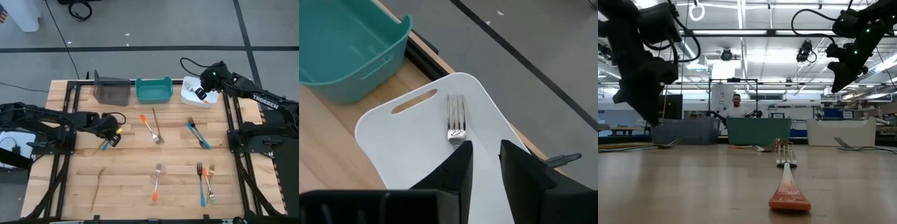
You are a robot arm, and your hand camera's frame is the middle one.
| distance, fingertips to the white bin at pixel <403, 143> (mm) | 174 |
